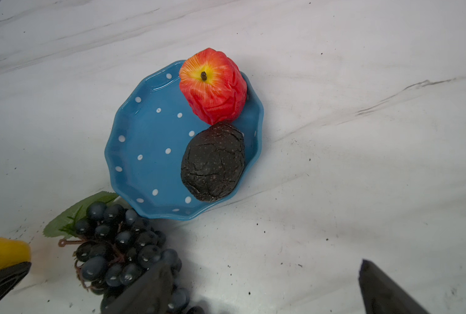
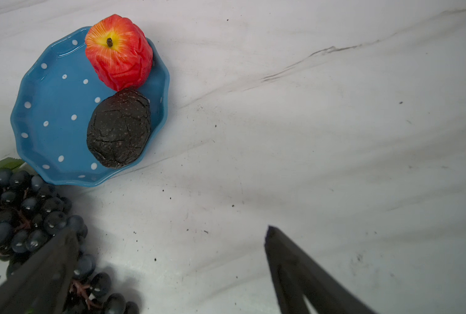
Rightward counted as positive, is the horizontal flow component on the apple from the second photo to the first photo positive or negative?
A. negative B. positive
B
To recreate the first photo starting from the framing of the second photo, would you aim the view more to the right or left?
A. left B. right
A
